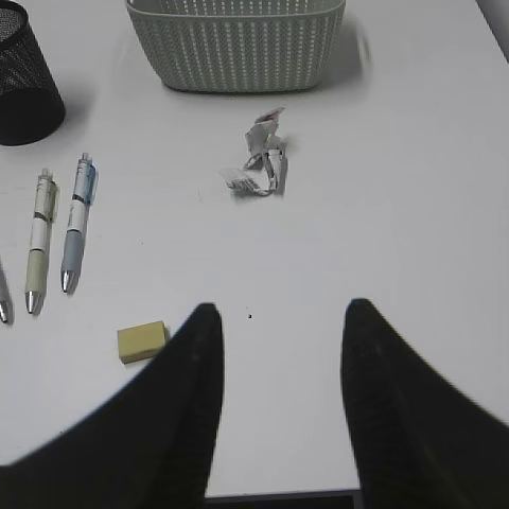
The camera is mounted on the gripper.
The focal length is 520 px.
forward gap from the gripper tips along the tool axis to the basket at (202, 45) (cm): 41.0
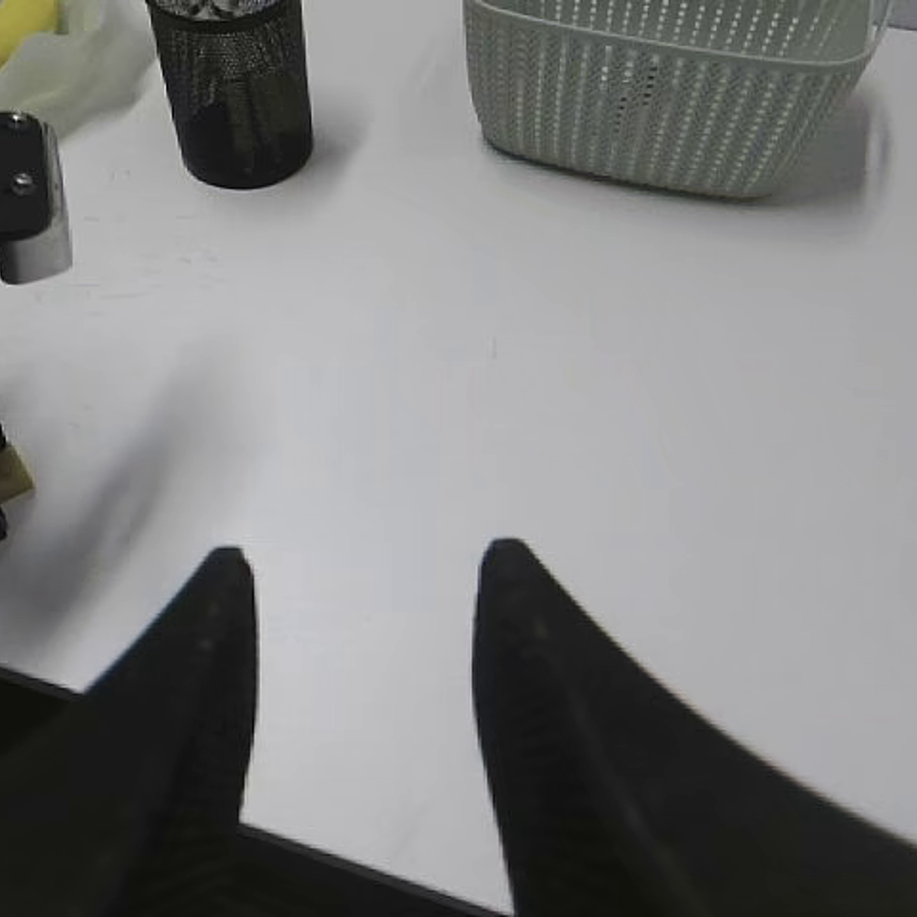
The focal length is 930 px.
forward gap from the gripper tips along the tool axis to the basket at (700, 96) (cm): 37.4
